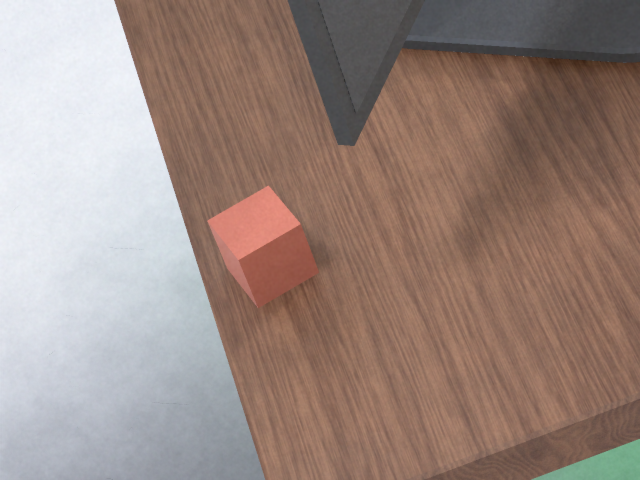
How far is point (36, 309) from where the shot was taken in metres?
2.433

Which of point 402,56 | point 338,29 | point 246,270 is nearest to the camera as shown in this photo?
point 338,29

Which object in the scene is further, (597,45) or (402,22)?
(597,45)

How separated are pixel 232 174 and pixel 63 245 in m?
1.332

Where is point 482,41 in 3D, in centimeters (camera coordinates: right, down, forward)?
(8.4, -10.2, 118.7)

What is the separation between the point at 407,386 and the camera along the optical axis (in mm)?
1051

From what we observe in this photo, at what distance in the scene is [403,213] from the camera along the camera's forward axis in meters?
1.129

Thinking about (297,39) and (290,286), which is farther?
(297,39)

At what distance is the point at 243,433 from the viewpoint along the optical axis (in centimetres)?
223.9

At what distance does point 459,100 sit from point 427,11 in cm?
6.4

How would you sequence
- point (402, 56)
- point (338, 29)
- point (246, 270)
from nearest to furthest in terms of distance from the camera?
point (338, 29), point (246, 270), point (402, 56)

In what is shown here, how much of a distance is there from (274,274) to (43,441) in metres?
1.238

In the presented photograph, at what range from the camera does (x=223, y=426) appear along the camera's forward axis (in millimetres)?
2252

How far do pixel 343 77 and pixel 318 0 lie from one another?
0.044 metres

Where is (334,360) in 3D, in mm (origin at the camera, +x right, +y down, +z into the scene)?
(7, 56, 1074)

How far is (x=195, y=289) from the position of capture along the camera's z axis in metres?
2.393

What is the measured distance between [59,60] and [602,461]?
92.7 cm

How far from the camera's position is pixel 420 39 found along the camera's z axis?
120.2cm

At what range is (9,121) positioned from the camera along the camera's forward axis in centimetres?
266.0

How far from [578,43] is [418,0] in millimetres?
139

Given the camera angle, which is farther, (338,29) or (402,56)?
(402,56)

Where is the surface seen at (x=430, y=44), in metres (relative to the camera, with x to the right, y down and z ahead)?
(0.057, -0.102, 1.201)

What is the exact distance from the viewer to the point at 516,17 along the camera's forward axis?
119.2 centimetres
